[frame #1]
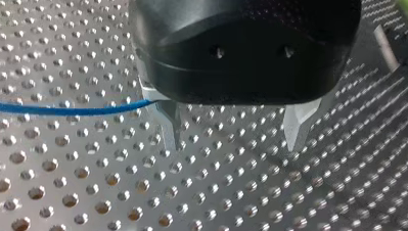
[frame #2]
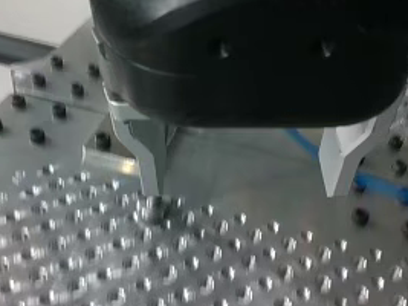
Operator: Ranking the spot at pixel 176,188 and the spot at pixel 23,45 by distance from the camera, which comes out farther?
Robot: the spot at pixel 23,45
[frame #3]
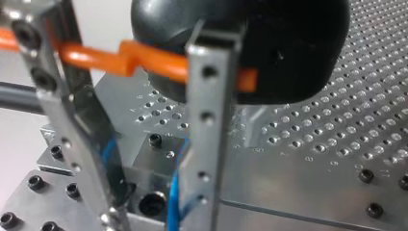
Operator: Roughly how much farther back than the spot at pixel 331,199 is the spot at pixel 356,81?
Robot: 4.4 inches
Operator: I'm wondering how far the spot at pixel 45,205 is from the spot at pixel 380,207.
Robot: 9.3 inches
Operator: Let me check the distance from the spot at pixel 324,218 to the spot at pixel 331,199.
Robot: 0.7 inches
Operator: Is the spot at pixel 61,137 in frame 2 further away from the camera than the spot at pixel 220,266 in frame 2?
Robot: yes
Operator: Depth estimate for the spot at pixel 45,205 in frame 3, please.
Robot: 8.0 inches
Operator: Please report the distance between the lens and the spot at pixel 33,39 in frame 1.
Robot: 10.6 inches
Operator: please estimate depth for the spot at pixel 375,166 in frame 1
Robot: 11.4 inches
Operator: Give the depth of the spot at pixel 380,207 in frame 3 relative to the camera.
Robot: 8.2 inches
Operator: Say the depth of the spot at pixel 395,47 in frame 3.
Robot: 15.2 inches
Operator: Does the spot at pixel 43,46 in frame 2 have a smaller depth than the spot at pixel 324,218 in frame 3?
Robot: no
